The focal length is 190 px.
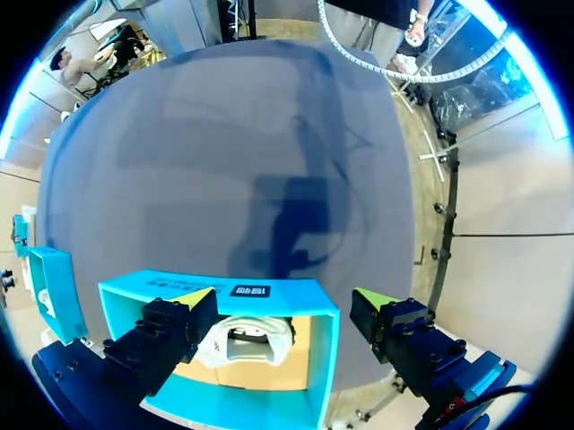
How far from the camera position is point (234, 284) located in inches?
11.47

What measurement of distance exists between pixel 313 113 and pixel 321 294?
13.75 inches

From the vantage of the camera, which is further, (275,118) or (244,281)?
(275,118)

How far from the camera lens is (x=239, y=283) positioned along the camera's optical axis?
0.299 meters

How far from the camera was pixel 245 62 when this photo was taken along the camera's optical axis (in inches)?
14.18

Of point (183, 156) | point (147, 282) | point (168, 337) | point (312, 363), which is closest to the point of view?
point (168, 337)

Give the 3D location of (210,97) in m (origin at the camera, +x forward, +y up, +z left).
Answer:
(0.350, 0.284, 0.176)

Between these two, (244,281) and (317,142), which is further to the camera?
(317,142)

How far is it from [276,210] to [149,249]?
0.938 ft

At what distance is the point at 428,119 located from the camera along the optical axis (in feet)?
4.093

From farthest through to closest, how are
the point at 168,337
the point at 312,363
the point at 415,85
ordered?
1. the point at 415,85
2. the point at 312,363
3. the point at 168,337

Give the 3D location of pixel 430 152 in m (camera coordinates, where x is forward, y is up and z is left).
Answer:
(1.217, 0.578, -1.261)

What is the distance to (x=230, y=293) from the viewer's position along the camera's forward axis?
0.246 m

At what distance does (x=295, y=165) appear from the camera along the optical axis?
0.348 meters

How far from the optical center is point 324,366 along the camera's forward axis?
8.47 inches

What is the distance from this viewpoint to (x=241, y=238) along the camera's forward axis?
336mm

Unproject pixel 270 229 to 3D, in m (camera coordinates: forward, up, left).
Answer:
(0.339, -0.019, 0.027)

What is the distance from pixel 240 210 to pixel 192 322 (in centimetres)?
27.7

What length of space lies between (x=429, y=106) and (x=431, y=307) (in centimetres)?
191.7

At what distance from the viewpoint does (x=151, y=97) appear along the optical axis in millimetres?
344

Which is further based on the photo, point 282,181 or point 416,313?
point 282,181

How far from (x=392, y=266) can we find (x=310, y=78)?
47.0 cm

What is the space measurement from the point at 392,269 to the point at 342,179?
21.6cm
